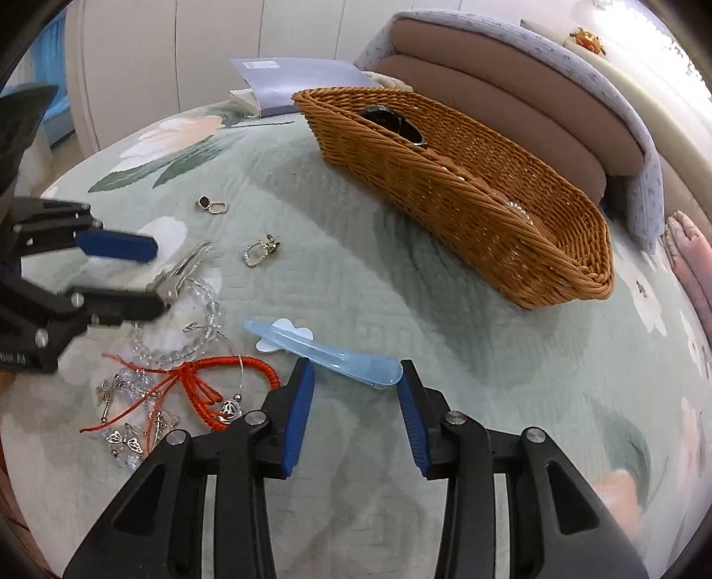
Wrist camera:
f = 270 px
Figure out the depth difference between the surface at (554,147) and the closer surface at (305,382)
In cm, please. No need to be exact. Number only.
25
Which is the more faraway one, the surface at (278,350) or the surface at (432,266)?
surface at (432,266)
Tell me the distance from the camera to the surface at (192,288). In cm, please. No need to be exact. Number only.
14
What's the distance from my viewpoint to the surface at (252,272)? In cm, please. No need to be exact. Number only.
15
